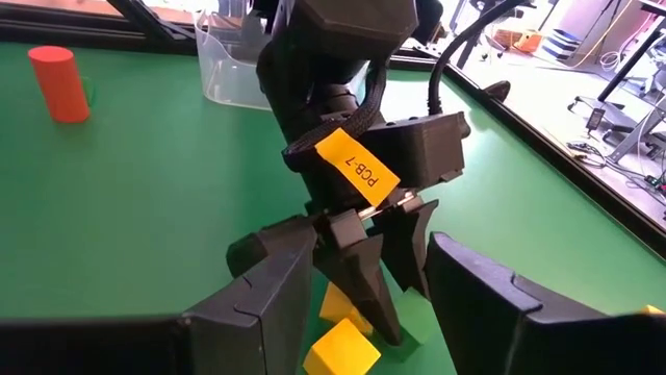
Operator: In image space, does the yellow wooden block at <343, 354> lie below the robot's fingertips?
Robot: Yes.
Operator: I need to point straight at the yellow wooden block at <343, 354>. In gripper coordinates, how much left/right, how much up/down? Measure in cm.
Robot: The alignment correction needed for the yellow wooden block at <343, 354> in the gripper's own frame is 0.8 cm left and 9.7 cm down.
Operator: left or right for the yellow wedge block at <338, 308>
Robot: In this image, the yellow wedge block at <338, 308> sits on the gripper's left.
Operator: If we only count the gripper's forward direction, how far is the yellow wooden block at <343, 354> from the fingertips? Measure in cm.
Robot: Depth-wise, along the approach, the yellow wooden block at <343, 354> lies in front of the fingers by 4.8 cm.
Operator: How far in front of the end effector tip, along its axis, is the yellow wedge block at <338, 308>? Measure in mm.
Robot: Looking down the gripper's axis, the fingertips are behind the yellow wedge block at <338, 308> by 87 mm.
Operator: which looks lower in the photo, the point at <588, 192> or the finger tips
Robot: The finger tips are lower in the photo.
